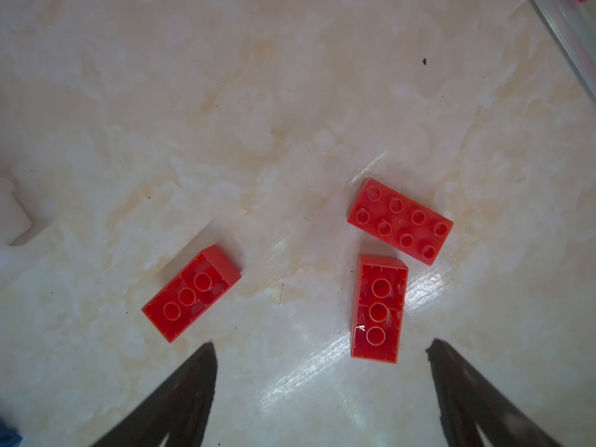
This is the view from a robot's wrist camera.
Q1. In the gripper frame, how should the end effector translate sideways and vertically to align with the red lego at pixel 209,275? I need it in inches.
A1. 3.1 to the left / 1.1 down

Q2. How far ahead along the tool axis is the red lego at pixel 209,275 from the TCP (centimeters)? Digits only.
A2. 7.9

